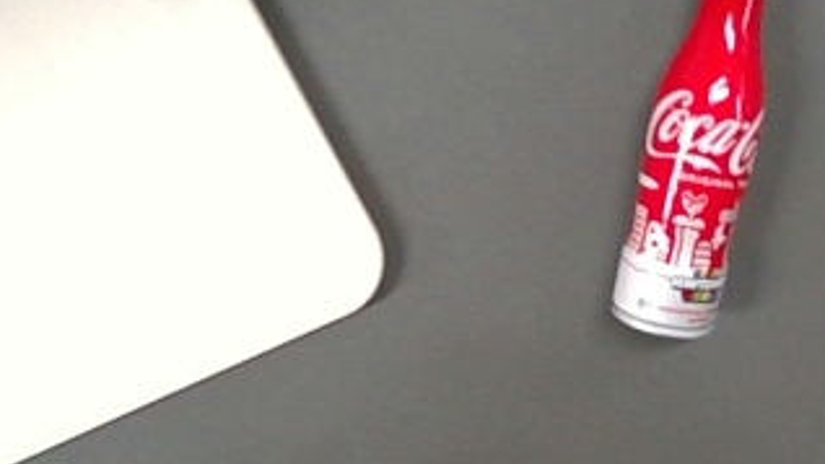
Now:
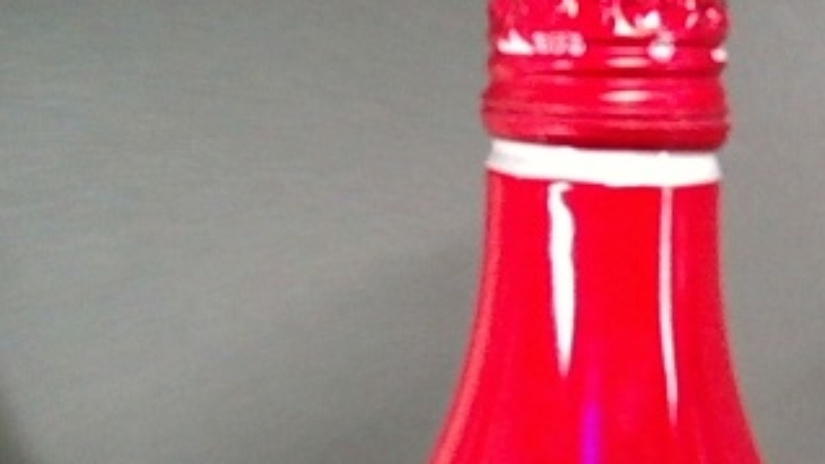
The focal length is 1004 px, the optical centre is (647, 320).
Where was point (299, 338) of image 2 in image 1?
[480, 23]
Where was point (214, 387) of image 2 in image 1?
[434, 57]
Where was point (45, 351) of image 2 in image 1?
[339, 43]
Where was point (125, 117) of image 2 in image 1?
out of view
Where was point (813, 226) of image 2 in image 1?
out of view
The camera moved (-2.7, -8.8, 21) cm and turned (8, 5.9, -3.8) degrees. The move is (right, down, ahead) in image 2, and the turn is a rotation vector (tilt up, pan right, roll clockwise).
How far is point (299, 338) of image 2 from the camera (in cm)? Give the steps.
In image 1: (480, 23)
Lens distortion: small
With the camera's turn undone = (480, 23) rotated by (-8, -5.9, 3.8) degrees = (394, 152)
Shift in y = 152 - 338 = -186 px
Pixels from centre = 152 - 320 = -168 px
Depth = (focal length × move down - pixels from centre × move ahead) / shift = (1004 × (-8.8) - (-168) × 21) / (-186) = (-8835.2 - (-3528)) / (-186) = -5307.2 / (-186) = 28.5 cm
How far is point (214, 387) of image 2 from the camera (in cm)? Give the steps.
In image 1: (434, 57)
Lens distortion: small
With the camera's turn undone = (434, 57) rotated by (-8, -5.9, 3.8) degrees = (344, 181)
Shift in y = 181 - 387 = -206 px
Pixels from centre = 181 - 320 = -139 px
Depth = (focal length × move down - pixels from centre × move ahead) / shift = (1004 × (-8.8) - (-139) × 21) / (-206) = (-8835.2 - (-2919)) / (-206) = -5916.2 / (-206) = 28.7 cm
